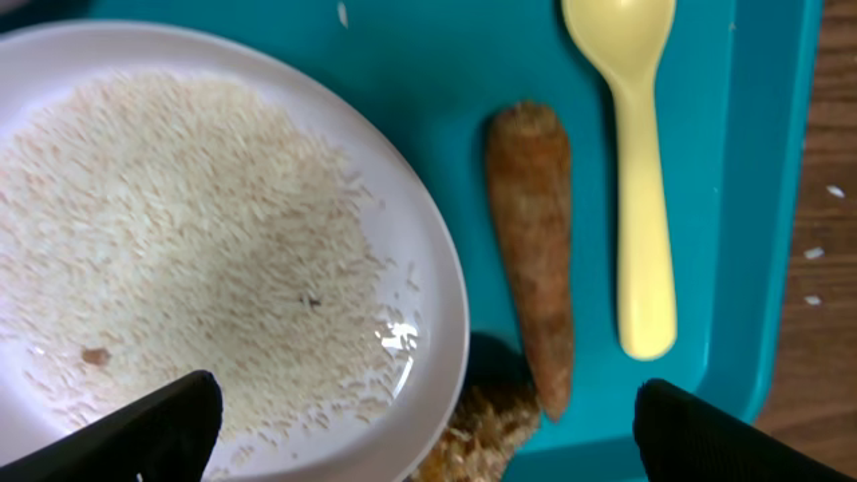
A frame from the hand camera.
Along where the gripper points, the separation between its tips and the spoon near (620, 28) is 0.070 m.
Along where the gripper points, the separation between its tips and the white bowl near (58, 54) is 0.061 m.
Aiming the tool tip at the spoon near (620, 28) without moving forward requires 0.057 m to the right and 0.073 m up.
In the end effector frame, the vertical misalignment between the approach axis and the white bowl near (58, 54) is 0.066 m up.
Horizontally, the white bowl near (58, 54) is offset from the gripper to the left.
